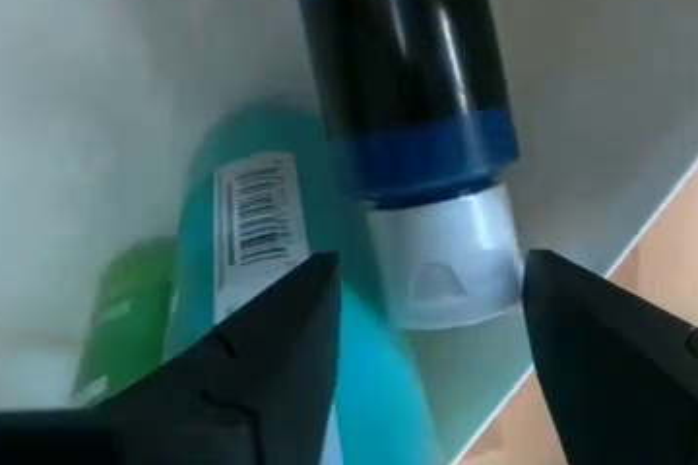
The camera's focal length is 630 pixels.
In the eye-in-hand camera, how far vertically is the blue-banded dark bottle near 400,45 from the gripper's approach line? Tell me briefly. It's 0.039 meters up.
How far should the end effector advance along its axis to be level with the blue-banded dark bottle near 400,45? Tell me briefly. It's 0.006 meters.
